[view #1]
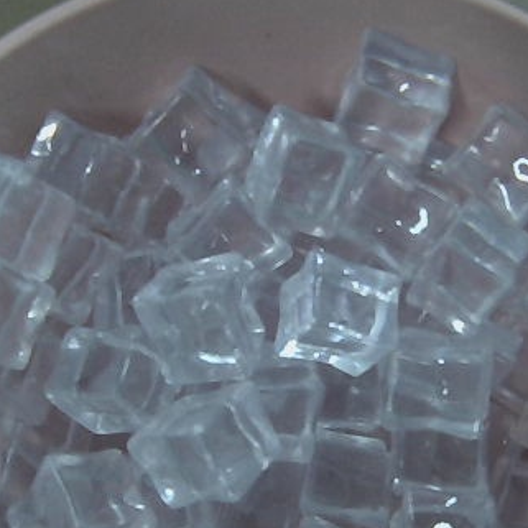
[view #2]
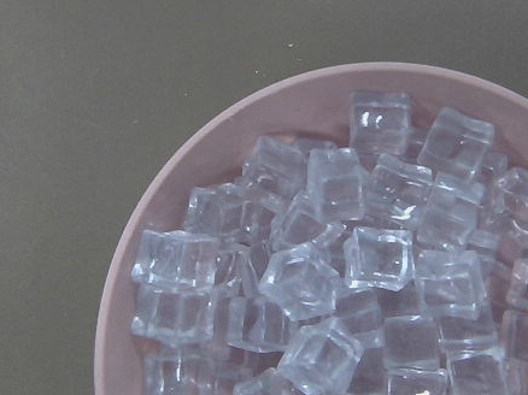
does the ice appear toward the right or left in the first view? right
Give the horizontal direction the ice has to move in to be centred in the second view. left
